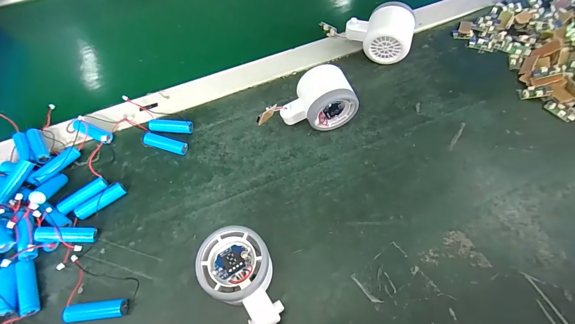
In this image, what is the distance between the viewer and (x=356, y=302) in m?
0.276

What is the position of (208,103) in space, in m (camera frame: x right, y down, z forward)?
(-0.103, -0.076, 0.396)

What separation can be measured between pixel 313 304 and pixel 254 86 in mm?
272

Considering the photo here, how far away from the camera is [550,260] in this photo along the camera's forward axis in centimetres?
28.2

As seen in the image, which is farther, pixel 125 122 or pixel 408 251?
pixel 125 122

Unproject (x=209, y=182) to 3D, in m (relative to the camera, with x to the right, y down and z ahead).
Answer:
(-0.087, 0.023, 0.340)

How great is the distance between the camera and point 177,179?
1.122 ft

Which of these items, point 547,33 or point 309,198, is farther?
point 547,33

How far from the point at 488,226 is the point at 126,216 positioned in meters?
0.372

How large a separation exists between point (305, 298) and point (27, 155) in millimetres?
339

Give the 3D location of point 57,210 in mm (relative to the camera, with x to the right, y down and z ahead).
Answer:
(-238, 51, 314)

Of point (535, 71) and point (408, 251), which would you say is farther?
point (535, 71)

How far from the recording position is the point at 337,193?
1.076 ft

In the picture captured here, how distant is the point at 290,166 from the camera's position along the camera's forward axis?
1.134 ft

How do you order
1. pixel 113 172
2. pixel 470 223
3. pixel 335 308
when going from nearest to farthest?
1. pixel 335 308
2. pixel 470 223
3. pixel 113 172

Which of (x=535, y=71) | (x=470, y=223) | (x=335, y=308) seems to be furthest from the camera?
(x=535, y=71)

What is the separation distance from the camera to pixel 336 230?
0.308 metres

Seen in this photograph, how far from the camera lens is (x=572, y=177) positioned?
1.062 ft

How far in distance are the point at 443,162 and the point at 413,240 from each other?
0.100m

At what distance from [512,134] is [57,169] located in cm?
51.9

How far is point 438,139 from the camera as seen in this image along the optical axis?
0.354m

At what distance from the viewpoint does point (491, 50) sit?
0.418 metres

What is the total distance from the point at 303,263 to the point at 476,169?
0.707ft
